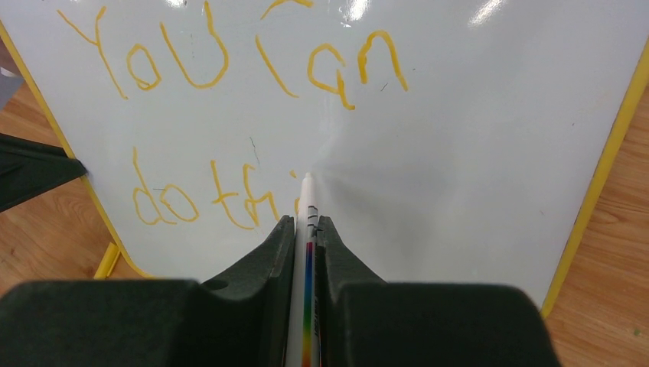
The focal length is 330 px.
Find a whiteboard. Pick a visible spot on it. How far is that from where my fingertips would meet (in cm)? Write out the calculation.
Where the fingertips would meet: pixel (308, 225), depth ≈ 14.9 cm
Whiteboard: pixel (440, 102), depth ≈ 16.3 cm
Ahead = object depth - fingertip depth = 16.3 - 14.9 = 1.4 cm
Right of the fingertips ≈ 6.5 cm
Down from the fingertips ≈ -5.9 cm
Straight-line distance = √(ahead² + right² + down²) = √(1.4² + 6.5² + (-5.9)²) = 8.9 cm
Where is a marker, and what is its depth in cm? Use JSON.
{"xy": [303, 343], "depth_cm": 9.7}
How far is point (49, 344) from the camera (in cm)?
3.0
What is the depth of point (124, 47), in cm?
18.9
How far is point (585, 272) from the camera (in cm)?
25.8
